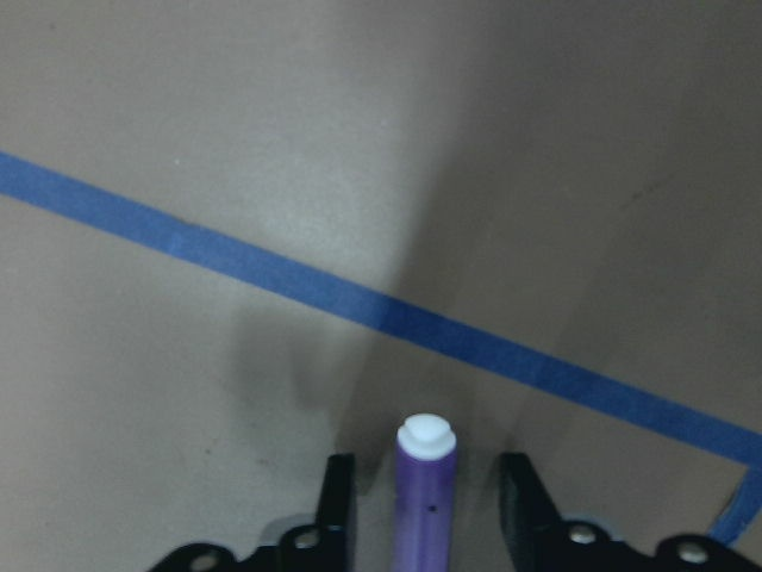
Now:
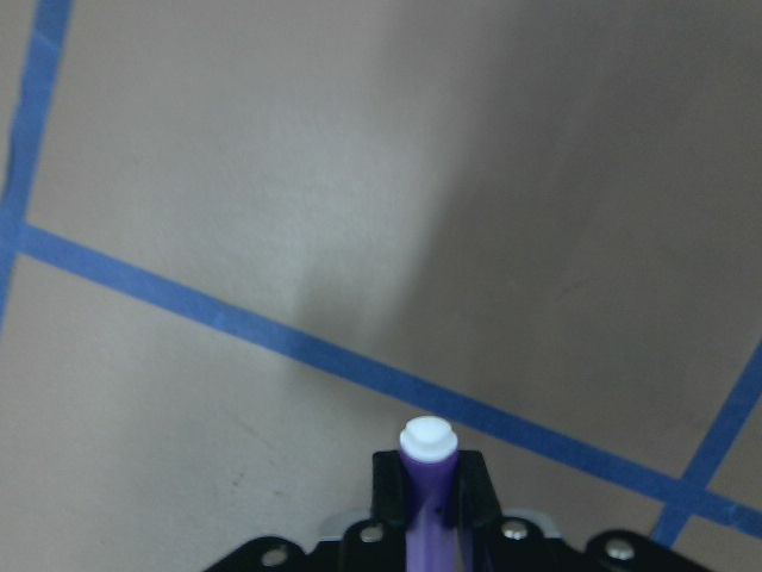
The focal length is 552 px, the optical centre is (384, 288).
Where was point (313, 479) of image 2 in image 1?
[306, 445]
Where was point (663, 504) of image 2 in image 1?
[747, 468]
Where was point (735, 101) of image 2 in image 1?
out of view
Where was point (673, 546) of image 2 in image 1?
[752, 518]
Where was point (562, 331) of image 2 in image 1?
[627, 250]
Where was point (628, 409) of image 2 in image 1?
[707, 350]
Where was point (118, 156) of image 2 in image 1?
[24, 17]
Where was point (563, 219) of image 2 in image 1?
[635, 94]
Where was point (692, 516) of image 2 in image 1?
out of view
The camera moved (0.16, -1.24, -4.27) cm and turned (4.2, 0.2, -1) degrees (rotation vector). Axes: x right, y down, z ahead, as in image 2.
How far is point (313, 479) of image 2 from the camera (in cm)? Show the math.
In image 1: (306, 445)
Lens distortion: small
Corrected for the turn = (306, 445) rotated by (-4.2, -0.2, 1) degrees = (299, 488)
Disparity in x = 299 − 313 = -14 px
Pixels from centre = 299 − 384 = -85 px
Depth = (focal length × move right − pixels from centre × move ahead) / disparity = (552 × 0.16 − (-85) × (-4.27)) / (-14) = (88.32 − 362.95) / (-14) = -274.63 / (-14) = 19.6 cm
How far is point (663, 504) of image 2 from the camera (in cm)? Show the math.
In image 1: (747, 468)
Lens distortion: small
Corrected for the turn = (747, 468) rotated by (-4.2, -0.2, 1) degrees = (751, 520)
Disparity in x = 751 − 663 = 88 px
Pixels from centre = 751 − 384 = 367 px
Depth = (focal length × move right − pixels from centre × move ahead) / disparity = (552 × 0.16 − 367 × (-4.27)) / 88 = (88.32 − (-1567.09)) / 88 = 1655.41 / 88 = 18.8 cm
